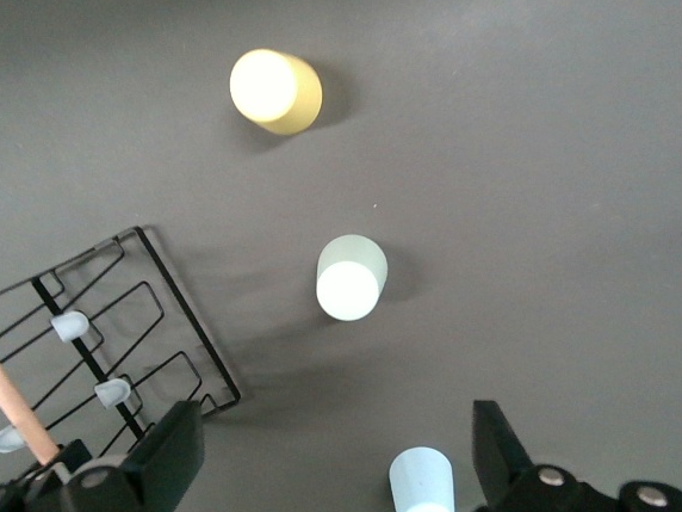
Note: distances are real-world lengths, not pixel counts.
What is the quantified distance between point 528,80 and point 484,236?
0.162 meters

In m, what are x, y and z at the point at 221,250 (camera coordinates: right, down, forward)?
(-0.130, -0.006, 0.507)

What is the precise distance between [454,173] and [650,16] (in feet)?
0.776

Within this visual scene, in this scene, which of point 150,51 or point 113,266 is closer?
point 150,51

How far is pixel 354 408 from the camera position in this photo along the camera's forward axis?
54.3 cm

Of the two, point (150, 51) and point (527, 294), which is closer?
point (150, 51)

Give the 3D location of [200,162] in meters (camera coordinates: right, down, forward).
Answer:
(-0.146, -0.097, 0.487)

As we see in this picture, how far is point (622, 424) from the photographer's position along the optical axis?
530mm

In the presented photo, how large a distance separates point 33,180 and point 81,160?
0.059 metres

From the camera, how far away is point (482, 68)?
0.450m

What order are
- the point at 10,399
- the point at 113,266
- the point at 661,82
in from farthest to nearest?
the point at 113,266, the point at 661,82, the point at 10,399

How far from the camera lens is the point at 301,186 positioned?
19.16 inches

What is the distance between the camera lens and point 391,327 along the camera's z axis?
20.37 inches

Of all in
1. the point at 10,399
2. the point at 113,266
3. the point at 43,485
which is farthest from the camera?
the point at 113,266

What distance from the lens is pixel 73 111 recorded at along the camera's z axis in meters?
0.482

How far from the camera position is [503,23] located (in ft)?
1.441

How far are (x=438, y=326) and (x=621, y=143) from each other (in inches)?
10.61

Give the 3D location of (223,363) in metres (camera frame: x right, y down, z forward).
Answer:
(-0.135, 0.124, 0.538)

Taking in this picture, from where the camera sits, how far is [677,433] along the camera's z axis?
0.529 m

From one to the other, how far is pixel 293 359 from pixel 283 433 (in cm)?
9.8

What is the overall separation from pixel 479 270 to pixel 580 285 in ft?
0.369

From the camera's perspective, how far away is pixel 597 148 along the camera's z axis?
1.511ft

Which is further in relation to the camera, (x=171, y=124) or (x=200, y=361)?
(x=200, y=361)
